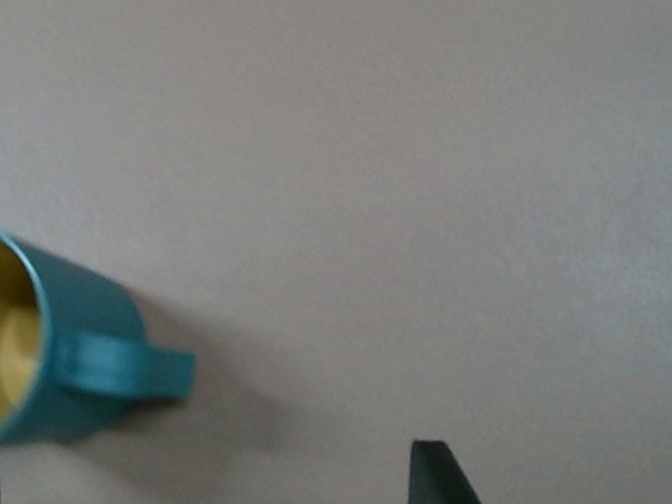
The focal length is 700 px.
The Euclidean distance from the surface at (432,98) to the surface at (47,271) measures 18cm.
Seen from the camera, the surface at (665,112) lies at a depth of 30cm.
The straight-line distance between the surface at (380,94) and the surface at (362,22) is 4cm.
The difference in camera distance, the surface at (362,22) minus the surface at (47,271), is 10cm.
From the lens, the surface at (123,291) is about 31cm away.
The distance from the camera to the surface at (380,94) is 32cm.
The segment joining the surface at (212,156) and the surface at (123,291) has a length of 7cm.
The surface at (432,98) appears at a camera distance of 31cm.
